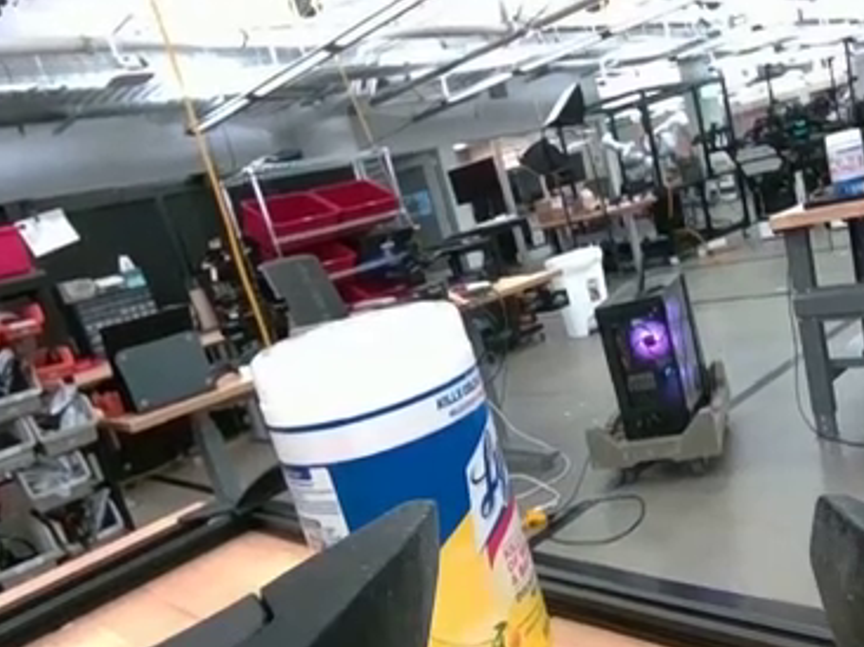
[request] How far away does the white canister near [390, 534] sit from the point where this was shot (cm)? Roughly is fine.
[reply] 9 cm
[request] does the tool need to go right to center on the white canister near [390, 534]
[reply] no
